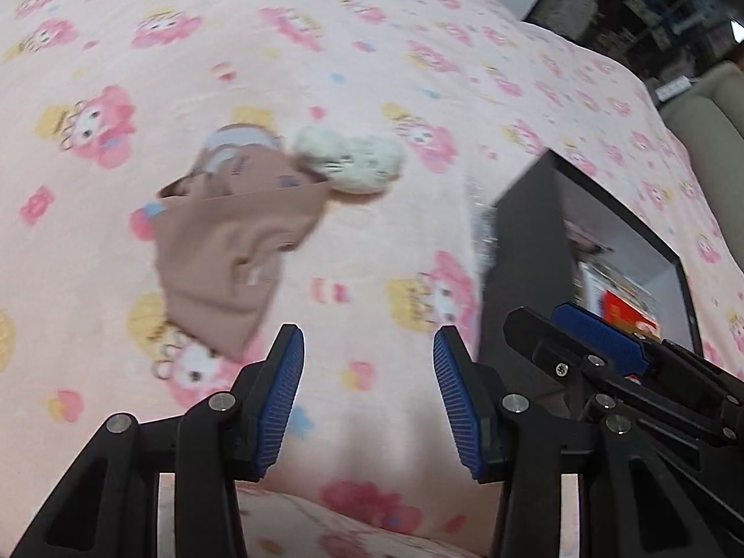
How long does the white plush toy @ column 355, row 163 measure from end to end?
around 93 mm
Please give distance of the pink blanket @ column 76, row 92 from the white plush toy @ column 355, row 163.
around 274 mm
